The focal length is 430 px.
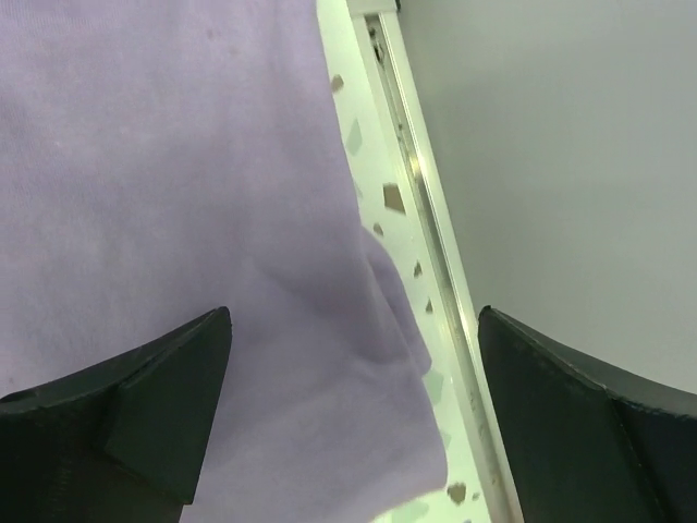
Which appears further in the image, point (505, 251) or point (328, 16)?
point (505, 251)

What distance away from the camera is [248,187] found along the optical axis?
169 mm

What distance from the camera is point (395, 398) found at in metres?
0.20

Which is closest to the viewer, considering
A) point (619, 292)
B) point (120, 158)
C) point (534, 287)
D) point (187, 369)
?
point (187, 369)

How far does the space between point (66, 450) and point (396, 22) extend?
222 millimetres

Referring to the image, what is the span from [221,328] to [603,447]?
11.0 centimetres

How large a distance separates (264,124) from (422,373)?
0.13m

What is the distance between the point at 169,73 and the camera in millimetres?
158

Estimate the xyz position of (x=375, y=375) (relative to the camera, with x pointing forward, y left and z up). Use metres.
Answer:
(0.192, -0.008, -0.048)

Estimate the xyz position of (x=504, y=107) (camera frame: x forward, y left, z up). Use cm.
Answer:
(18.7, -6.5, 7.1)

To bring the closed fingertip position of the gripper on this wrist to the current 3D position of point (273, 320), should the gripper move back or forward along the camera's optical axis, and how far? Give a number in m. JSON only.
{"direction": "forward", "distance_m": 0.024}

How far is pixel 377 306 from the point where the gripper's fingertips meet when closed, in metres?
0.04

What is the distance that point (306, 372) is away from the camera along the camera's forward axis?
179 millimetres

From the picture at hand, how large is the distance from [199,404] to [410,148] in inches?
6.00

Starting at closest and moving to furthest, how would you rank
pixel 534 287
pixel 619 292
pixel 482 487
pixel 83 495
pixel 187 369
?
pixel 83 495
pixel 187 369
pixel 619 292
pixel 534 287
pixel 482 487

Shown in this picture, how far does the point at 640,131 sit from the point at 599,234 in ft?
0.14

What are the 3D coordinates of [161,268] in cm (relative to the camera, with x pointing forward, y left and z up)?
(15.7, 7.2, 0.0)

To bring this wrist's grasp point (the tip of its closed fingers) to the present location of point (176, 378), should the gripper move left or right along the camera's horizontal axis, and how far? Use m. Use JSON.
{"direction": "left", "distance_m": 0.043}

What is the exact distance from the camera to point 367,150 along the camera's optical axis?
0.20 metres

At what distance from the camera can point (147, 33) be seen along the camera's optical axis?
0.15m

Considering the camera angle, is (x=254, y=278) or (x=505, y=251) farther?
(x=505, y=251)

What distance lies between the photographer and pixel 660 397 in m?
0.07

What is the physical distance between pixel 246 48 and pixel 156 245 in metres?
0.09

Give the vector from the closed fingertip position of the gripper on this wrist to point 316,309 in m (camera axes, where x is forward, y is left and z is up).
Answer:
(0.032, 0.016, 0.000)

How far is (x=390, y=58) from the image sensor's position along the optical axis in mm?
212

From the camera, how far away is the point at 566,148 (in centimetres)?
16.8
